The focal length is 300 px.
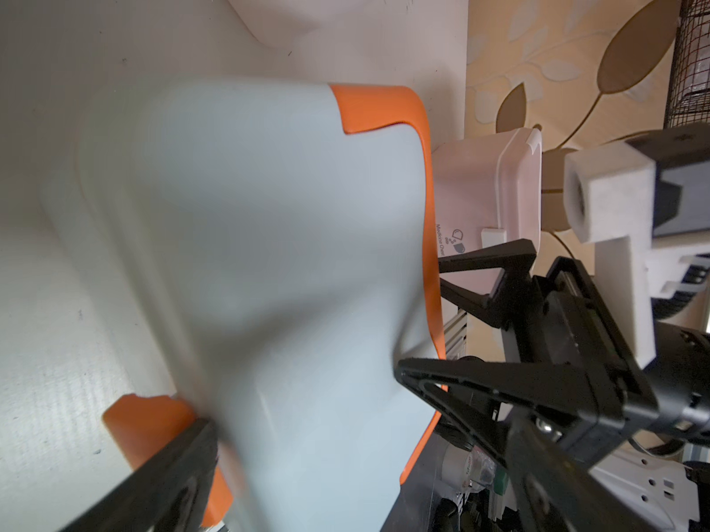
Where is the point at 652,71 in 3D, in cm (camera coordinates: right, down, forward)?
(48.5, -29.8, 46.8)

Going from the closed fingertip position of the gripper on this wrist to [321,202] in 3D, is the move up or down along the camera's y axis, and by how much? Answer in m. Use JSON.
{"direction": "up", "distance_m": 0.071}

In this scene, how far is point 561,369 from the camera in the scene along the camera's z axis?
0.134 m

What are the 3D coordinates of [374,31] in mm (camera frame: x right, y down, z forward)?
(24, -260, 350)

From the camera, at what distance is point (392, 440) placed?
173 mm

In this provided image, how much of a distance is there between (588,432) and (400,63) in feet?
1.402

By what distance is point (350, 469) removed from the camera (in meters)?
0.140

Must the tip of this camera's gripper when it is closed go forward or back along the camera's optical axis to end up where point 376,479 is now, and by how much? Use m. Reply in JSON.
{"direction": "forward", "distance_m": 0.066}

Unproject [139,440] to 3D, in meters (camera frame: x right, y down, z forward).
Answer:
(-0.067, 0.051, 0.095)

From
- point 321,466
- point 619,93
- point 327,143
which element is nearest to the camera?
point 327,143

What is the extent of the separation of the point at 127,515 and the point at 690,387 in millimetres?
232

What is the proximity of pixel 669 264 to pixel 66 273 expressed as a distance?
30.1cm

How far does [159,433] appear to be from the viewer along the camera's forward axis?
3.74 inches

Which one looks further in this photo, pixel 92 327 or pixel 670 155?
pixel 92 327

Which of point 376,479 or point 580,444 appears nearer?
point 580,444

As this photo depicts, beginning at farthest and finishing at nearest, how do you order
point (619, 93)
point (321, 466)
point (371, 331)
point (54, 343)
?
point (619, 93) > point (54, 343) > point (371, 331) > point (321, 466)

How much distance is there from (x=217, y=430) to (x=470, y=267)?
175 millimetres

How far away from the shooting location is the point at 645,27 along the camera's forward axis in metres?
0.465

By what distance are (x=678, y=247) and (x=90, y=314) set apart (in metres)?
0.299

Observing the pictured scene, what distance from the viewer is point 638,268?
0.423 feet

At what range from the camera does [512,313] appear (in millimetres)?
225

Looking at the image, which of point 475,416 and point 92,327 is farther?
point 92,327

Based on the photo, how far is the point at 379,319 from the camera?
0.151 metres

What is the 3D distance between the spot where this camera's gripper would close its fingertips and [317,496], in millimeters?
54

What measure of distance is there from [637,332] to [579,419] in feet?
0.174

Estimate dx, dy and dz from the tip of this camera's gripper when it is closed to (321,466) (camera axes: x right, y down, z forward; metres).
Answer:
(-0.017, 0.029, 0.030)

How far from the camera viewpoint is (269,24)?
0.240 m
